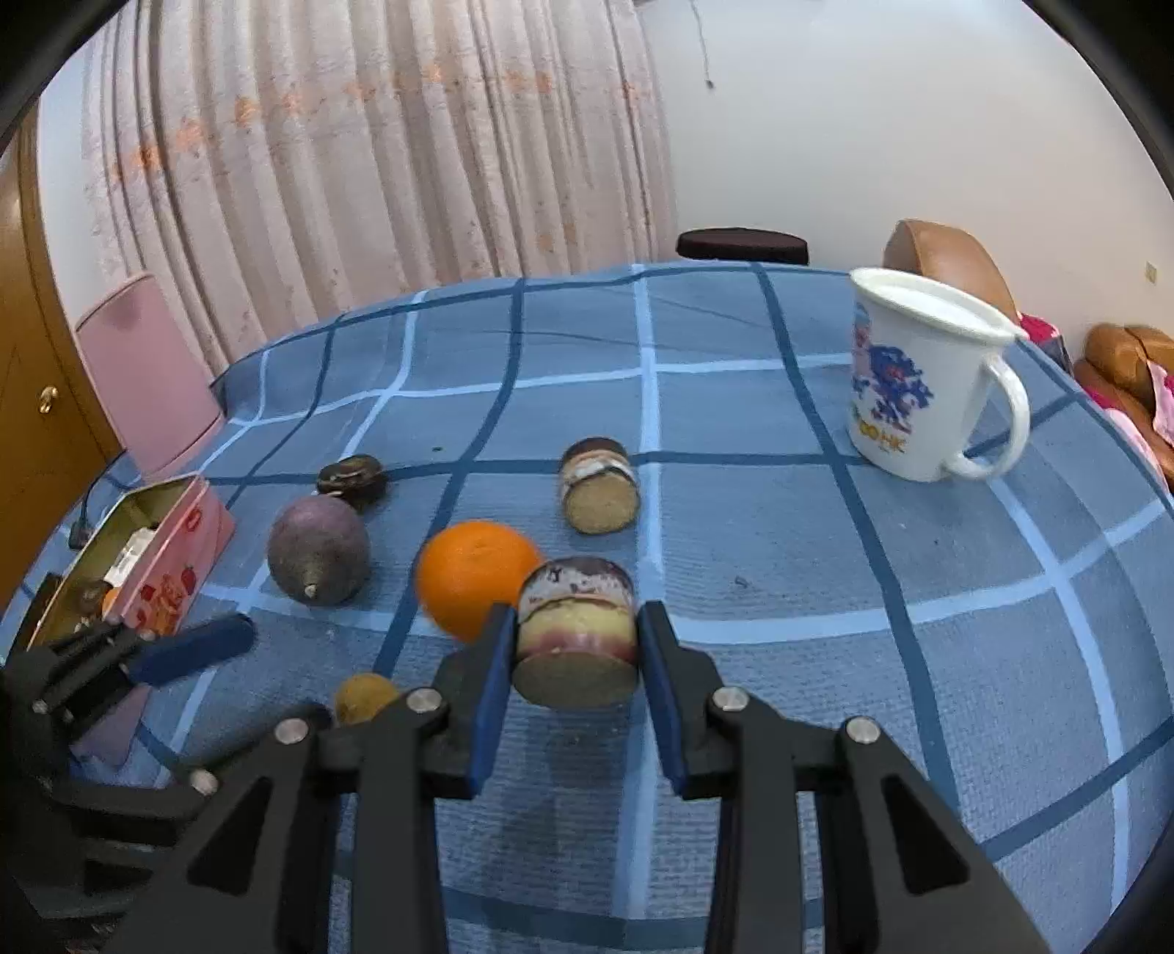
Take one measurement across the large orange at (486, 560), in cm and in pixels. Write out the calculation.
True span ≈ 4.6 cm
Edges: (426, 611), (519, 533)
Apparent span = √((519 - 426)² + (611 - 533)²) = 121 px
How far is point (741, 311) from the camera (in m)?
0.306
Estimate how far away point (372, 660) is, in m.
0.164
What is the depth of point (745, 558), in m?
0.176
